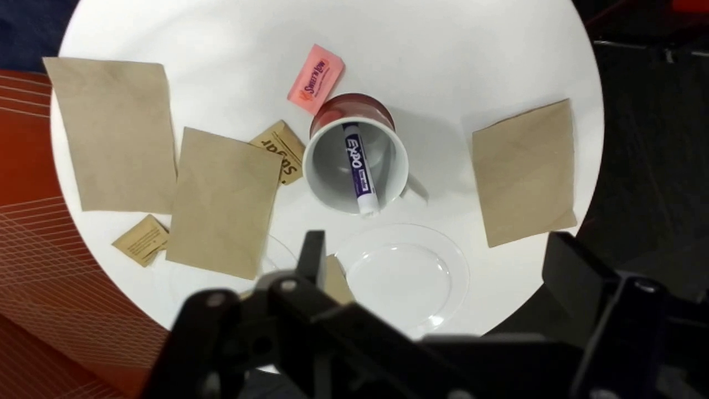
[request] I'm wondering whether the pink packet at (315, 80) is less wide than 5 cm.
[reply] Yes.
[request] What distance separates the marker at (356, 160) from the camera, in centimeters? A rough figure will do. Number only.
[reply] 37
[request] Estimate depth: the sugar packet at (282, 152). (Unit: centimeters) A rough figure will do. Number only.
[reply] 43
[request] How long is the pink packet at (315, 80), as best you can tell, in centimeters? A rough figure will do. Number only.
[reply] 6
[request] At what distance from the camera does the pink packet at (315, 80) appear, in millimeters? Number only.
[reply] 397
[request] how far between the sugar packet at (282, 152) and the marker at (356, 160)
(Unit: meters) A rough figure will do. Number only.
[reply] 0.10
